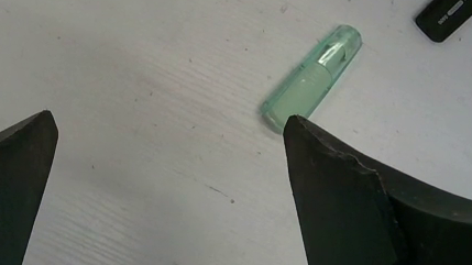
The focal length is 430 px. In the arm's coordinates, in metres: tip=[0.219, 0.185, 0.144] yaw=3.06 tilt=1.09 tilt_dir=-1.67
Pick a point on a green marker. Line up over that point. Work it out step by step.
Green marker: at (311, 78)
Going straight down, the gripper lands at: (170, 144)
Offset right in the image ≈ 0.090 m
Offset up in the image ≈ 0.041 m
Image right, in the arm's axes = (cos(yaw), sin(yaw)) = (cos(3.06), sin(3.06)) = (-0.997, 0.082)
Image up, in the arm's axes = (-sin(yaw), cos(yaw)) = (-0.082, -0.997)
Move = offset right × image right + offset up × image up = 0.090 × (-0.997, 0.082) + 0.041 × (-0.082, -0.997) = (-0.093, -0.033) m
Goal = tip + move = (0.219, 0.185) + (-0.093, -0.033) = (0.126, 0.152) m
Length of the move = √((-0.093)² + (-0.033)²) = 0.099 m
Lined up before the move (within 0.02 m)? 0.099 ≥ 0.02, so no
